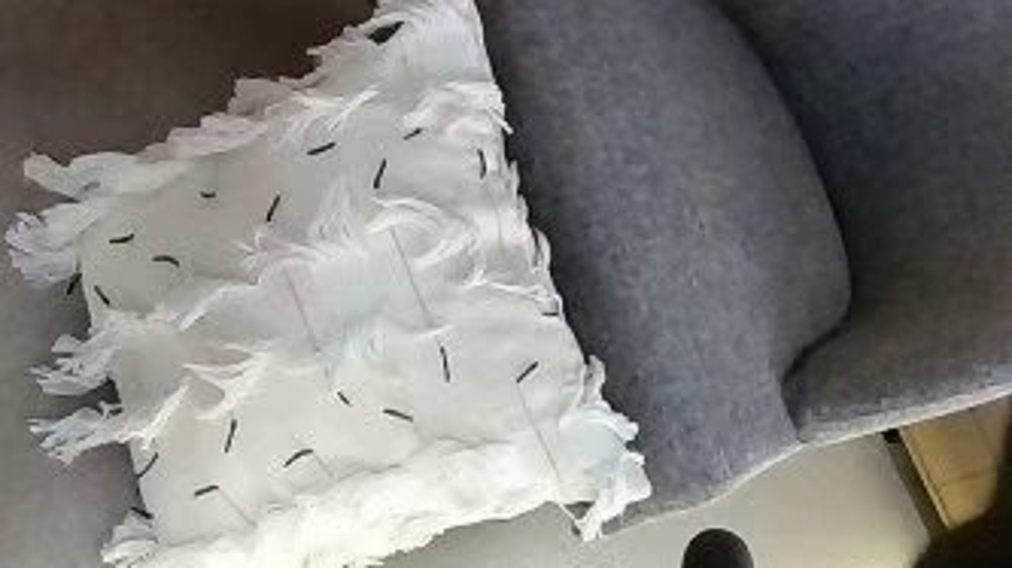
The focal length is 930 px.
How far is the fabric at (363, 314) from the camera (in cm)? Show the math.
Physical span ≈ 42.3 cm
Edges: (41, 436), (545, 246)
Apparent span = √((545 − 41)² + (436 − 246)²) = 539 px
Distance = focal length × physical span ÷ apparent span = 930 × 42.3 ÷ 539 = 73.0 cm
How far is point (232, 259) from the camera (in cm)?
68.0
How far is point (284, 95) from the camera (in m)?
0.716
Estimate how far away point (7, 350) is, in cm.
74.5
